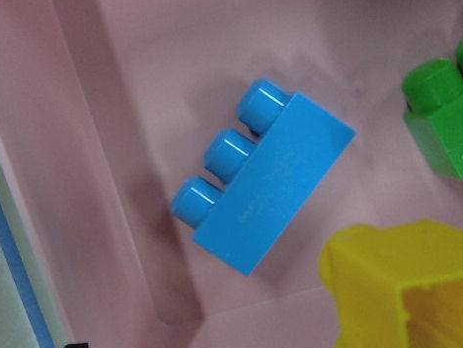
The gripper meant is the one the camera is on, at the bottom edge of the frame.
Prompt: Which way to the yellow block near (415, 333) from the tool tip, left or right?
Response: I'm going with right.

